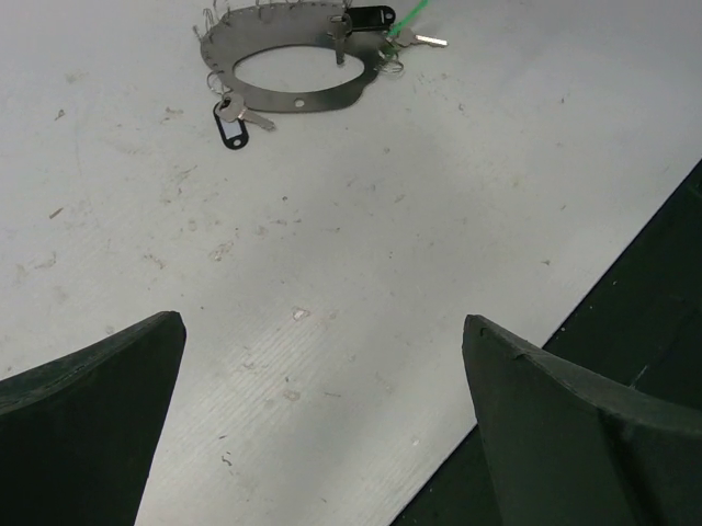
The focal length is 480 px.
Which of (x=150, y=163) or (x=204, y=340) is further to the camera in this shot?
(x=150, y=163)

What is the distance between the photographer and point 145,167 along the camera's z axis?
1.270ft

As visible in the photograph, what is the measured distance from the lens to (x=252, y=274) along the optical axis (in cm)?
36.3

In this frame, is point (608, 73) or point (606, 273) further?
point (608, 73)

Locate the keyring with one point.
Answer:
(286,55)

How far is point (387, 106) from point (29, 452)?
0.384m

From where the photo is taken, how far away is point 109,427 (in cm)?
10.0

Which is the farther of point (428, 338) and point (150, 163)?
point (150, 163)

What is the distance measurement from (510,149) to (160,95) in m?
0.303

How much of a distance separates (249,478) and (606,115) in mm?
411

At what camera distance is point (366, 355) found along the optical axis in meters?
0.348

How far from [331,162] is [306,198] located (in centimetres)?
3.8

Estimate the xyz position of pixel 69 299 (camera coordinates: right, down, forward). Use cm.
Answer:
(-21.5, 2.8, 35.3)

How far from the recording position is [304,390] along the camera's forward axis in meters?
0.340

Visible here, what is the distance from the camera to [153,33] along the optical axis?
42.6cm

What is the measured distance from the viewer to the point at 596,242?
380 millimetres

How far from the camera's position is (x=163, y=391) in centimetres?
13.3

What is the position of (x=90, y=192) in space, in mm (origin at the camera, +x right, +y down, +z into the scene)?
(-212, -58, 379)
